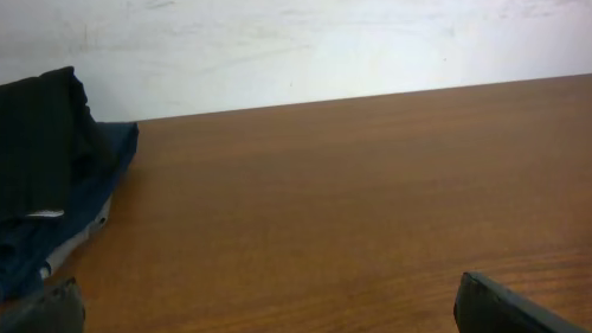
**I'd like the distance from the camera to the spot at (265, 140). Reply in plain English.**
Measured from the camera, the spot at (265, 140) is 529 millimetres away.

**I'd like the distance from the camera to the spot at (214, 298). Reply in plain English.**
Measured from the camera, the spot at (214, 298) is 302 millimetres away.

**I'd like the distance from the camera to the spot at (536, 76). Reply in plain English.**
Measured from the camera, the spot at (536, 76) is 709 millimetres away.

